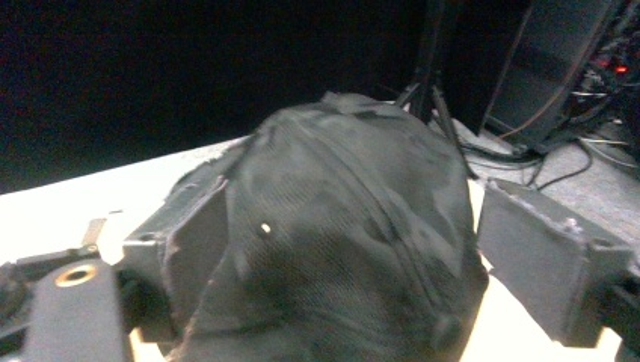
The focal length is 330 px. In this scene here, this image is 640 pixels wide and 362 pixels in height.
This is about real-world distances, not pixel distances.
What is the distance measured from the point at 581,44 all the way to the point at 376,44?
668 mm

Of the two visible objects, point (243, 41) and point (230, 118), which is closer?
point (243, 41)

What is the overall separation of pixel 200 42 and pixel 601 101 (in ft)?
5.489

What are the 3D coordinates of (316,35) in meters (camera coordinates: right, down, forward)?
(-0.008, -0.503, 1.121)

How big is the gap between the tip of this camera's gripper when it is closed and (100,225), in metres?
0.434

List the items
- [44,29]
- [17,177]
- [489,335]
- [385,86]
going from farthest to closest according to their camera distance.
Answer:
[385,86] → [17,177] → [44,29] → [489,335]

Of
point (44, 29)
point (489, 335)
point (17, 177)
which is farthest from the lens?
point (17, 177)

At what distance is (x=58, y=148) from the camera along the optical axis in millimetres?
933

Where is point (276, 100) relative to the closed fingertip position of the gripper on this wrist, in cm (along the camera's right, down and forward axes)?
(-16.5, -31.3, 111.3)

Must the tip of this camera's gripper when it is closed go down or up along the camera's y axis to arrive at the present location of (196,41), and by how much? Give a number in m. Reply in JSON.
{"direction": "up", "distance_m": 0.416}

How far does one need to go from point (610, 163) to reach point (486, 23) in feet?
2.894

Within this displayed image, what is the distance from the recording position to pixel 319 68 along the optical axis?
1215mm

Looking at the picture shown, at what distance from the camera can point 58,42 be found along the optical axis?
0.790 metres

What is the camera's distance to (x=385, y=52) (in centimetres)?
130.0

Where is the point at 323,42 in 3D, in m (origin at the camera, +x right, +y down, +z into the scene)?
(0.018, -0.492, 1.156)

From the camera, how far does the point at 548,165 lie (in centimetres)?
145.3

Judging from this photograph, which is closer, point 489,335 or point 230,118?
point 489,335

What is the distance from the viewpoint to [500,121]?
144.3cm

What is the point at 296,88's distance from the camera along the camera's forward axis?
48.19 inches

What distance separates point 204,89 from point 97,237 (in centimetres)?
74.5

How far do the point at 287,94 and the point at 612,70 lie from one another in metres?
1.418

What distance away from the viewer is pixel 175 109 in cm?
104.5

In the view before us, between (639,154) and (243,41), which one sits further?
(639,154)

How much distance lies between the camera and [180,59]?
958 millimetres

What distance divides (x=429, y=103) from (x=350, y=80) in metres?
0.386

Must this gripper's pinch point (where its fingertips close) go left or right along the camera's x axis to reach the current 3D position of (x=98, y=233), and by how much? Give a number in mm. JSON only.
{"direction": "left", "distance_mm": 292}

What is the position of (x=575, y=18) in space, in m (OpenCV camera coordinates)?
(0.816, -0.517, 1.032)
